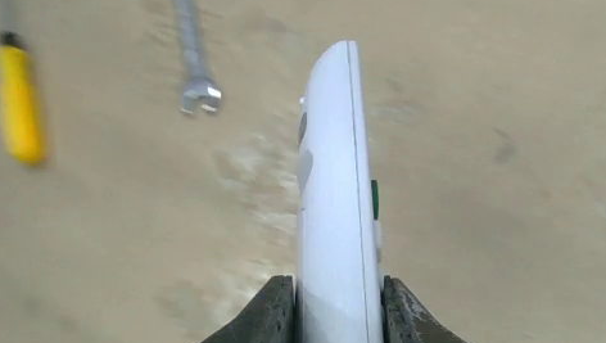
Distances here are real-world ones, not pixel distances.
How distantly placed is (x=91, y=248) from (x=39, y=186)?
59mm

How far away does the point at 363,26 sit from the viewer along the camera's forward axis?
329 mm

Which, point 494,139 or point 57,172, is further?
point 57,172

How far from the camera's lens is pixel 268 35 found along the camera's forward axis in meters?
0.346

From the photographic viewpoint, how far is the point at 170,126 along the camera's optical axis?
34.0 cm

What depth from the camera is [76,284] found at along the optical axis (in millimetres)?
318

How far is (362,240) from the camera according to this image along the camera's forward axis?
0.132 metres

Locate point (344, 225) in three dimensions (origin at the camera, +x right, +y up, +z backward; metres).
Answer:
(0.010, -0.013, -0.135)

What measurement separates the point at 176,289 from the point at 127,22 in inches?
7.29

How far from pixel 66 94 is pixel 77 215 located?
0.085 meters

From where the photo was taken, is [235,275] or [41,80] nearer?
[235,275]

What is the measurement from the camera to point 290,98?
1.064ft

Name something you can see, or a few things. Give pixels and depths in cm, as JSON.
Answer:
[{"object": "yellow-handled screwdriver", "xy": [18, 103], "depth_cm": 35.7}, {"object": "silver wrench", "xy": [191, 32], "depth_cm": 35.8}, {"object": "white remote control", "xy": [339, 201], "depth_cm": 14.1}]

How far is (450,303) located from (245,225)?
0.115 m

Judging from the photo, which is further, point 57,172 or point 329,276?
point 57,172

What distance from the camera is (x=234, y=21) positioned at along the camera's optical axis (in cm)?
35.7

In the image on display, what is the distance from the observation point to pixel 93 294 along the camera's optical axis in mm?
312

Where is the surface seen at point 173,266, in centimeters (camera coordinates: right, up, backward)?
(-6.9, -5.1, -30.5)
